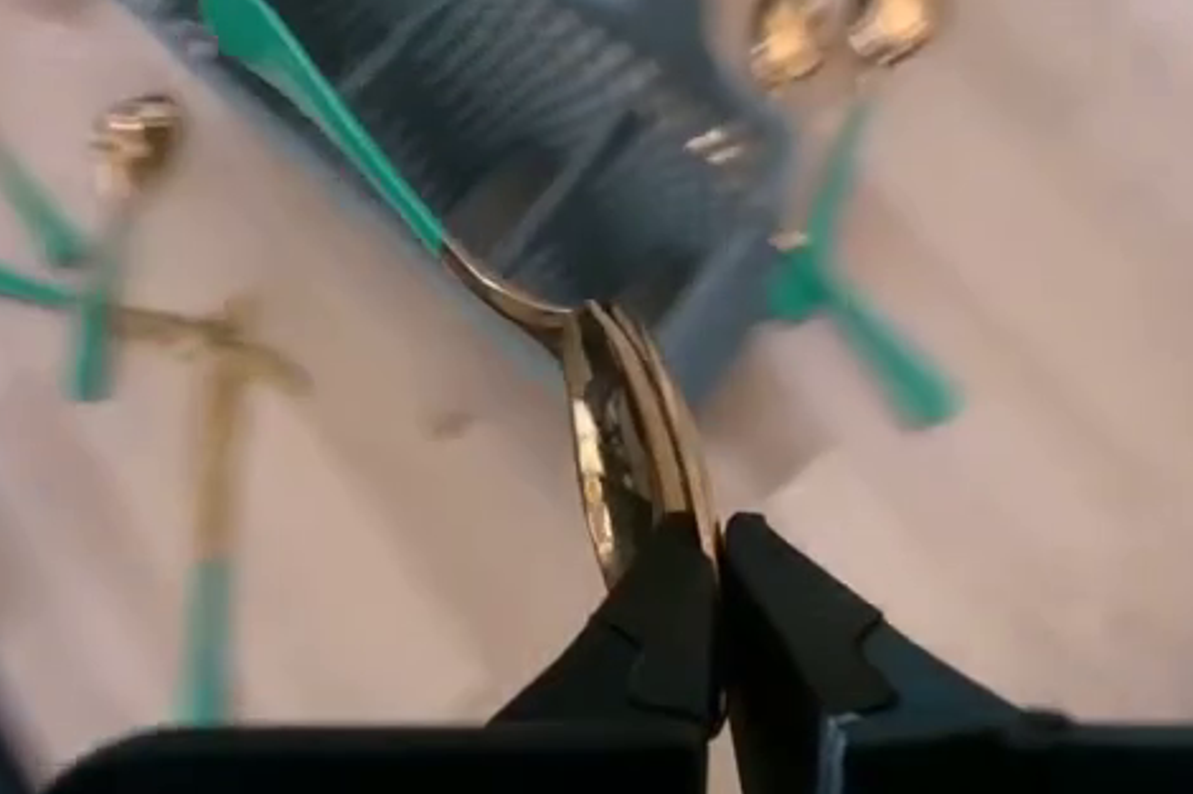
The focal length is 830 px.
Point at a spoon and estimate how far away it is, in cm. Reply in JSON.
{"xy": [133, 133], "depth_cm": 44.1}
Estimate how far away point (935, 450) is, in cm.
36.5
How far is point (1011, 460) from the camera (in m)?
0.361
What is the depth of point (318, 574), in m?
0.383
